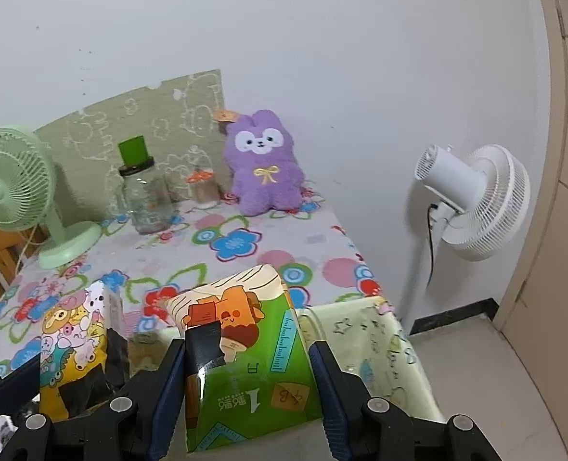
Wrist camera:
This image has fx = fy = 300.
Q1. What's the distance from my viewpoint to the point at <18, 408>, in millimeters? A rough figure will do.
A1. 79

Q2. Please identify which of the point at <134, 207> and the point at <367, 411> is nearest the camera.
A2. point at <367, 411>

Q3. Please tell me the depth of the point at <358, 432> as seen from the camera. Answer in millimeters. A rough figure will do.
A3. 63

